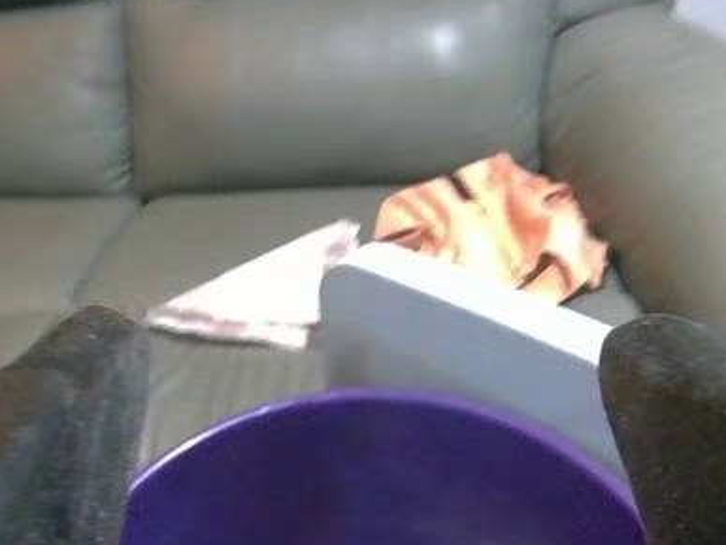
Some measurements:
<question>Is the separation between the spot at 332,523 and the camera under 640 millimetres? Yes or no?</question>
<answer>yes</answer>
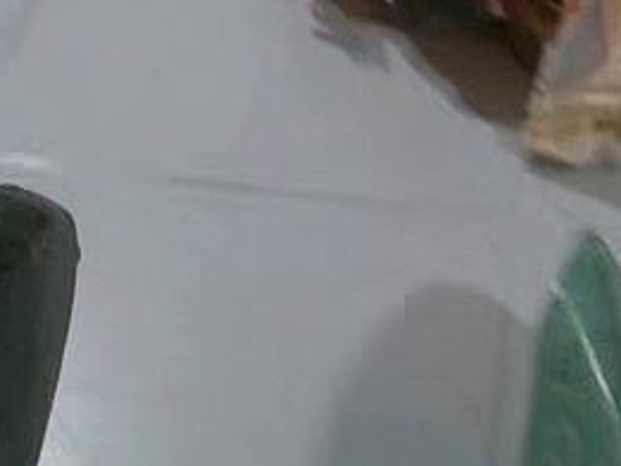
<question>Is the separation between the spot at 619,436 and the camera under 290 millimetres? Yes or no?</question>
<answer>yes</answer>
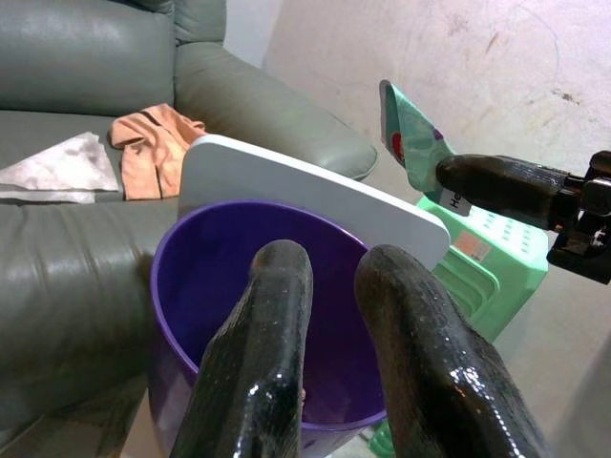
<question>Is the separation between the spot at 190,151 and the camera under 300 millimetres? Yes or no?</question>
<answer>no</answer>
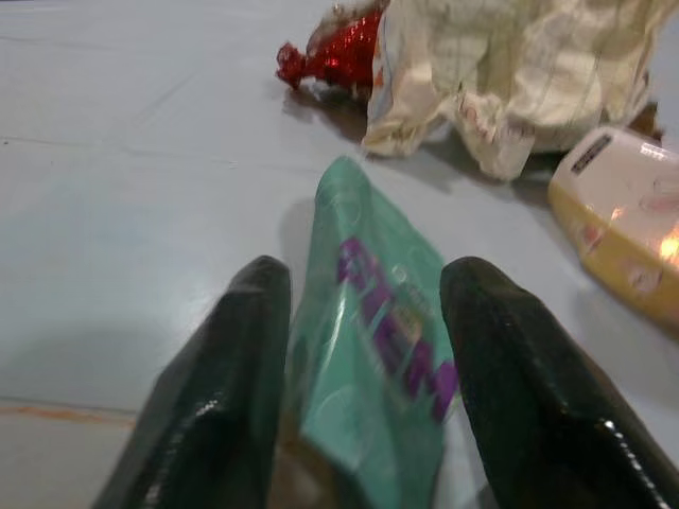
<question>Is the separation between the spot at 607,189 and the camera under 300 millimetres? Yes or no?</question>
<answer>yes</answer>
